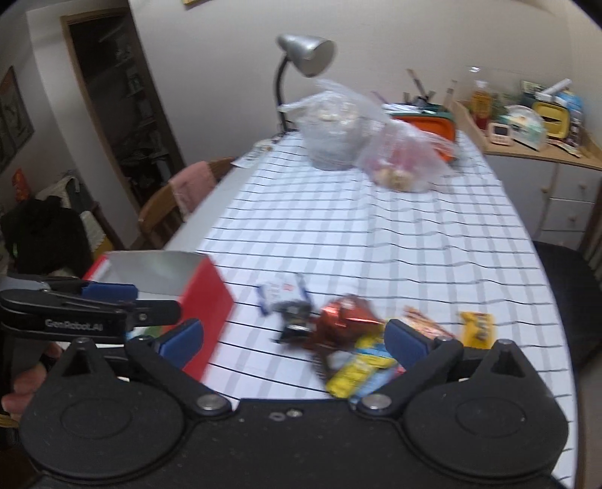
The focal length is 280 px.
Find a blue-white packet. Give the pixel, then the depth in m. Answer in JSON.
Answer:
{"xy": [280, 290], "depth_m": 0.425}

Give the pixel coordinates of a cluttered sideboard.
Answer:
(534,154)

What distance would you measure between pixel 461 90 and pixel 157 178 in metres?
3.36

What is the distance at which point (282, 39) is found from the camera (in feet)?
2.17

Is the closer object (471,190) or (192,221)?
(471,190)

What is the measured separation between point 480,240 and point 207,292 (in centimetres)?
46.3

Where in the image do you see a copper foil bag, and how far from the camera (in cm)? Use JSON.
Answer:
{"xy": [344, 316], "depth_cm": 31.5}

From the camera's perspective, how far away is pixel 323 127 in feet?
2.19

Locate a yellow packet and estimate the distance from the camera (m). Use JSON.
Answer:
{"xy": [356, 370], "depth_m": 0.282}

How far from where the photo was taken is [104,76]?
82.14 inches

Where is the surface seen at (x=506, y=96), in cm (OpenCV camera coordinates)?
(76.1, -57.8, 67.0)

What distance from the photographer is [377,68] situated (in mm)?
815

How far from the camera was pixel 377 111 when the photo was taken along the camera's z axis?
1.707 feet

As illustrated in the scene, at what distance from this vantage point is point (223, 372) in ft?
1.17

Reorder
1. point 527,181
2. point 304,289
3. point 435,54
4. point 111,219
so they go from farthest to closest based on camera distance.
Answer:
point 111,219, point 435,54, point 527,181, point 304,289

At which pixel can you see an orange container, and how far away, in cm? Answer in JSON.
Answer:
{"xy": [423, 125], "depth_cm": 55.9}

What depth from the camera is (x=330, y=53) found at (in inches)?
25.61

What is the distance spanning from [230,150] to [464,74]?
3.419ft

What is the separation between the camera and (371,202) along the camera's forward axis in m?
0.57

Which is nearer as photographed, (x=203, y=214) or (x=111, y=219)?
(x=203, y=214)

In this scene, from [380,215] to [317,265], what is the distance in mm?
174

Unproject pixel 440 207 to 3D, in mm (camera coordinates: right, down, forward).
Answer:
(294, -98, 514)
